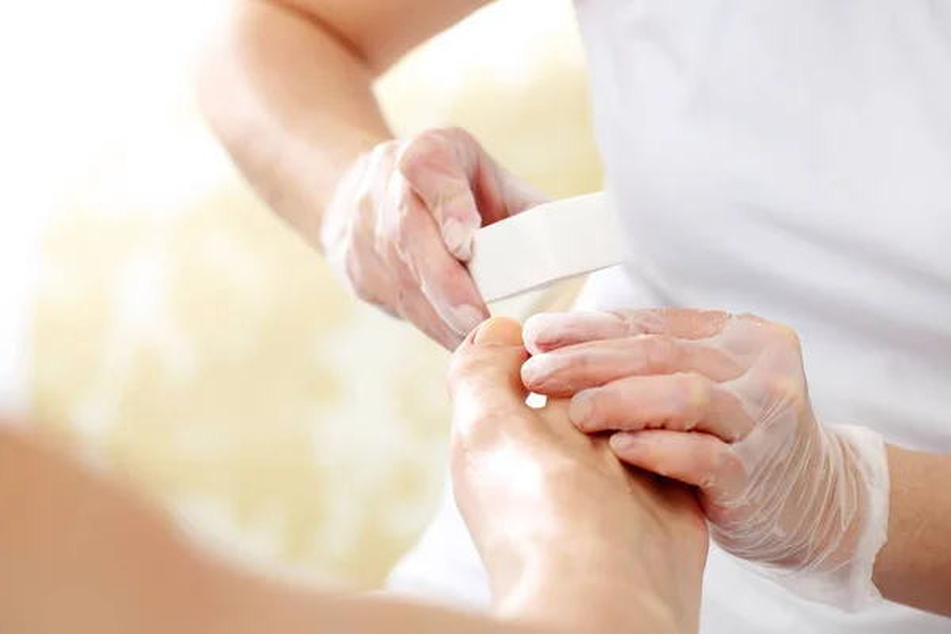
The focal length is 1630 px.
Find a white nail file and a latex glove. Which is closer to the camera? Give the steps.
White nail file: pixel (546, 246), depth ≈ 65.3 cm
Latex glove: pixel (728, 436), depth ≈ 57.7 cm
Depths: 57.7 < 65.3
Closer: latex glove
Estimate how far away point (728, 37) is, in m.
0.707
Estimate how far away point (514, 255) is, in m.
0.663
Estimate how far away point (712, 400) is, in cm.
57.1
